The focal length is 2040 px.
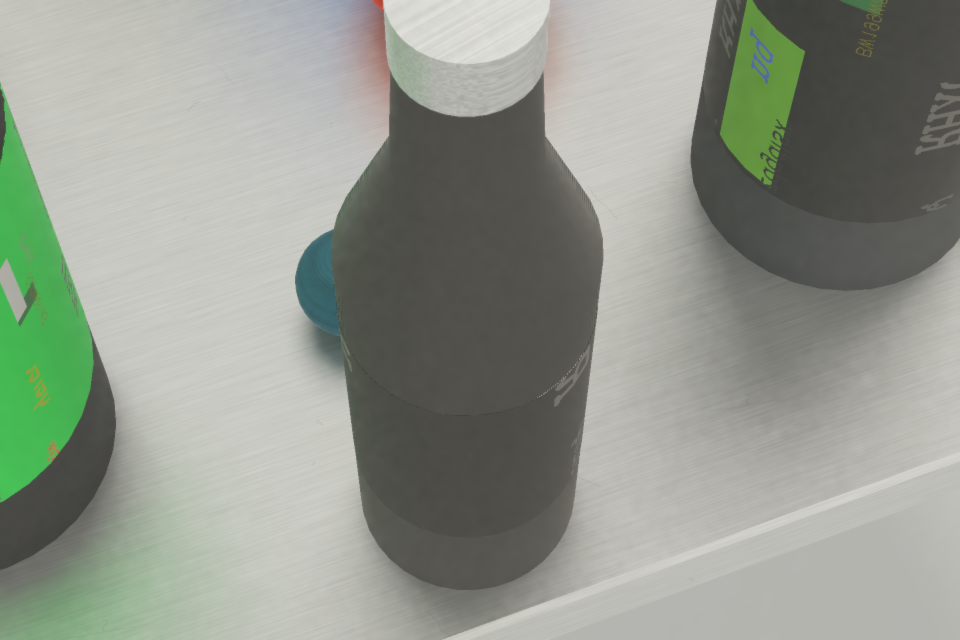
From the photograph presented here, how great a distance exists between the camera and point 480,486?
49.1cm

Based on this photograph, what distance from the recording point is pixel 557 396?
0.464 metres

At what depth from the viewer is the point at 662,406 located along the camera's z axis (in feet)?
1.910

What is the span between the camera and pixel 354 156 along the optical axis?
620 millimetres

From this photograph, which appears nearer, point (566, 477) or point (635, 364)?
point (566, 477)

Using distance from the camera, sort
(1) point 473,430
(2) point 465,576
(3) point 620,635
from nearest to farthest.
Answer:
(1) point 473,430
(2) point 465,576
(3) point 620,635

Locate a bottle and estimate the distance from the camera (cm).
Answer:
(467, 300), 42.0 cm

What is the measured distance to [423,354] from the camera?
0.433 m

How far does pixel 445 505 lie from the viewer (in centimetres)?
50.3

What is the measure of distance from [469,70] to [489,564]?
21.1 cm

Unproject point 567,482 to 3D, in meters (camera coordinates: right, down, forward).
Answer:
(0.023, 0.042, 0.527)

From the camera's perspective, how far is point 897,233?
22.49 inches

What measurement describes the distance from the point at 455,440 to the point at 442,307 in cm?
5.4

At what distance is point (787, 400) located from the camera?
583 mm

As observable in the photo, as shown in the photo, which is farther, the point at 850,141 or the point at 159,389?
the point at 159,389

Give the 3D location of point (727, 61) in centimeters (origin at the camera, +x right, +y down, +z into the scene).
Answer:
(6.7, -6.9, 54.7)

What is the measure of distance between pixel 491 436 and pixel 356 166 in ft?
0.571

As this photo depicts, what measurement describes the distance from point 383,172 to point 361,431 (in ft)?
0.335
